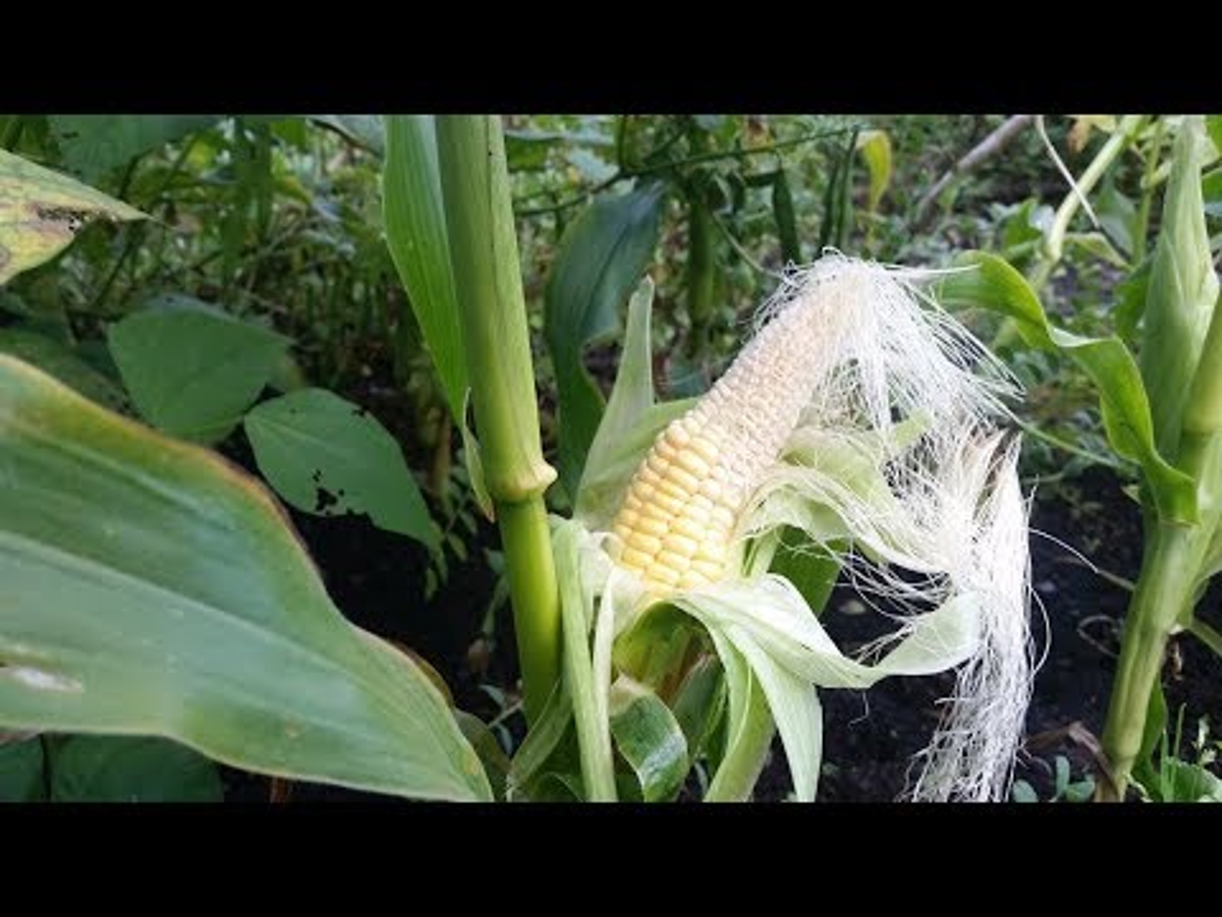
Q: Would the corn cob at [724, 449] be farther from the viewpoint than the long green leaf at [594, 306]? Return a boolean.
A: False
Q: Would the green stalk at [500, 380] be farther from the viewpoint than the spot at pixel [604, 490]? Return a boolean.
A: False
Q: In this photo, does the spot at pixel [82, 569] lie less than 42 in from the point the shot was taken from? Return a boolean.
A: True
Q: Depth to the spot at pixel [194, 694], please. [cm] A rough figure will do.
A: 63 cm
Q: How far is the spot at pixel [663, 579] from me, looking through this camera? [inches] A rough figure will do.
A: 32 in
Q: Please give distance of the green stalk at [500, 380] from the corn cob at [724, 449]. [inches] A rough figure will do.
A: 6 in
